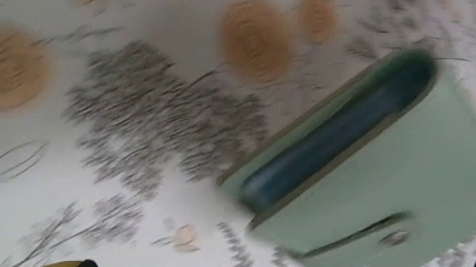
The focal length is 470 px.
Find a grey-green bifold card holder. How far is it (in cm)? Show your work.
Location: (379, 179)
Opposite edges: (279, 246), (475, 115)
Size in the image = √((475 − 279)² + (246 − 115)²) = 236 px
Actual size ≈ 7.4 cm
Distance from the camera = focal length × actual size / size in the image = 470 × 7.4 / 236 = 14.7 cm
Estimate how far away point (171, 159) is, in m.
0.188
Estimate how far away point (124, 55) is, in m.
0.181
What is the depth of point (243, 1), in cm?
21.8
